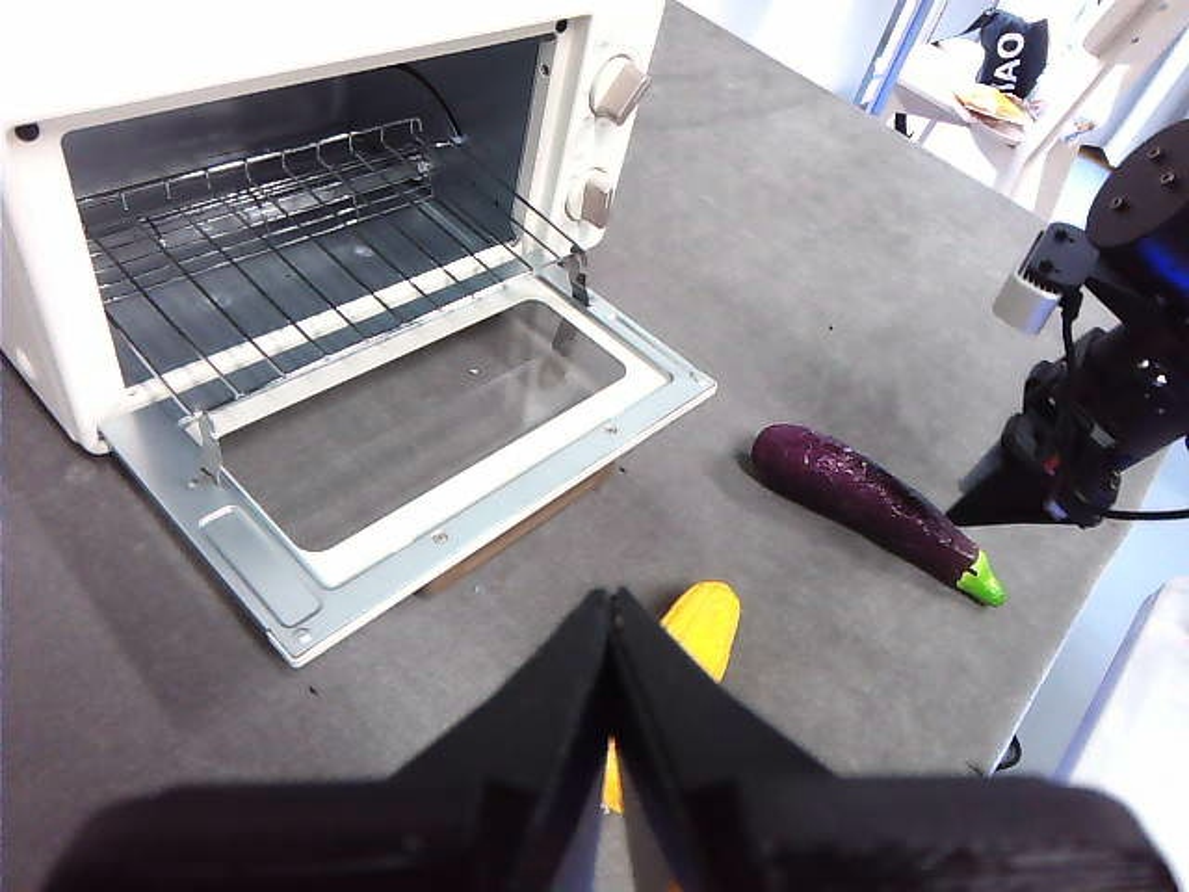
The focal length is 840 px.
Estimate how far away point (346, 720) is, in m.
0.38
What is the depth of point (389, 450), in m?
0.49
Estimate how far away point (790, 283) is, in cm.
69.3
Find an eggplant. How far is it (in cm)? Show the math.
Position in the image: (803, 463)
Endpoints: (756, 438), (990, 565)
Size in pixels = √((990 - 756)² + (565 - 438)²) = 266 px
Real size ≈ 15.4 cm
Distance = focal length · real size / size in pixels = 840 · 15.4 / 266 = 48.6 cm
